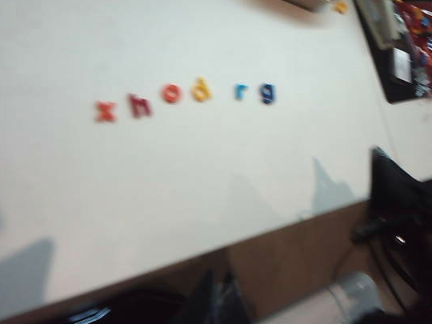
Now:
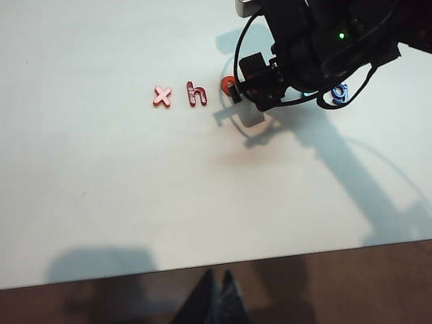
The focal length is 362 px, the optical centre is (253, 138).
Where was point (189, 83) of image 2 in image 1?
[131, 94]
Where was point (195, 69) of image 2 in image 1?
[134, 78]
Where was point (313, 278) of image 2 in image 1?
hidden
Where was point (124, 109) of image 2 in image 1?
[68, 128]
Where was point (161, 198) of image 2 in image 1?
[121, 213]
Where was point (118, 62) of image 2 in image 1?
[51, 77]
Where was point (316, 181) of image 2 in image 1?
[254, 175]
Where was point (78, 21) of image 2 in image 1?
out of view
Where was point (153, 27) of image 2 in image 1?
[83, 34]
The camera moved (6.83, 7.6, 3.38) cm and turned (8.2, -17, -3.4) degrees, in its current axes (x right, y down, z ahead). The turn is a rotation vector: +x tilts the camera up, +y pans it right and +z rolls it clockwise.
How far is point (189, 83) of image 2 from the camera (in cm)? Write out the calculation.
Match in image 1: (131, 94)
Lens distortion: small
Corrected for the turn = (131, 94) rotated by (-8.2, 17, 3.4) degrees = (244, 144)
Shift in y = 144 - 83 = 61 px
Pixels from centre = 144 - 138 = 6 px
Depth = (focal length × move down - pixels from centre × move ahead) / shift = (362 × 7.6 - 6 × 3.38) / 61 = (2751.2 - 20.28) / 61 = 2730.92 / 61 = 44.8 cm
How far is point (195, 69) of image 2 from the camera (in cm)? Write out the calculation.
Match in image 1: (134, 78)
Lens distortion: small
Corrected for the turn = (134, 78) rotated by (-8.2, 17, 3.4) degrees = (248, 129)
Shift in y = 129 - 69 = 60 px
Pixels from centre = 129 - 138 = -9 px
Depth = (focal length × move down - pixels from centre × move ahead) / shift = (362 × 7.6 - (-9) × 3.38) / 60 = (2751.2 - (-30.42)) / 60 = 2781.62 / 60 = 46.4 cm
